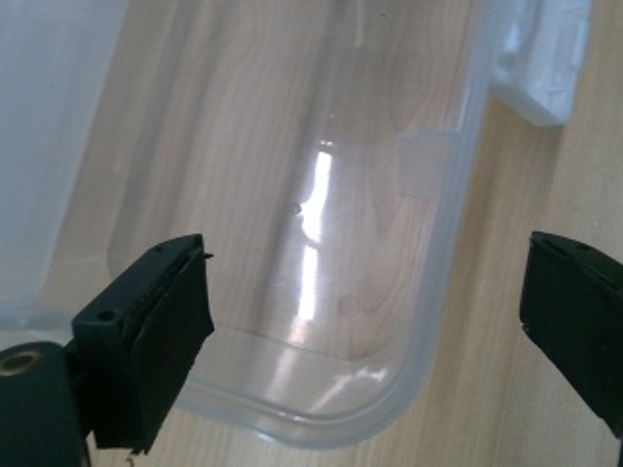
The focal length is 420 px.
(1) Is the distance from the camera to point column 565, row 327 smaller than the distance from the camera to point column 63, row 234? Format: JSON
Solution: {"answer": true}
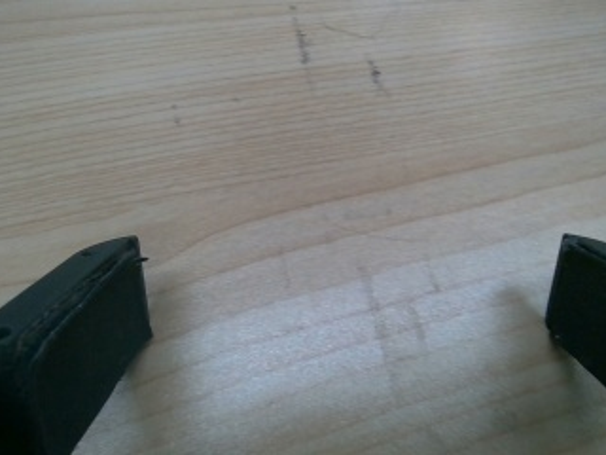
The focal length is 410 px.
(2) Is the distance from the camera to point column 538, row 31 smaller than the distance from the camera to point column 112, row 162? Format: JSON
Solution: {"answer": false}
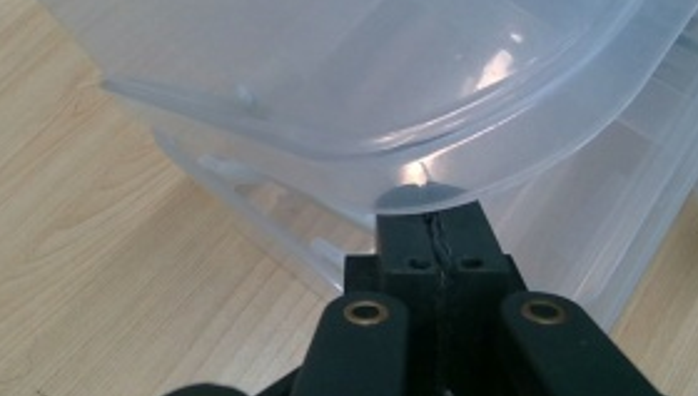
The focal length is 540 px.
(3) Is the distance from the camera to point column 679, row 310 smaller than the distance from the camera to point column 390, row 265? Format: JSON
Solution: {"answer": false}
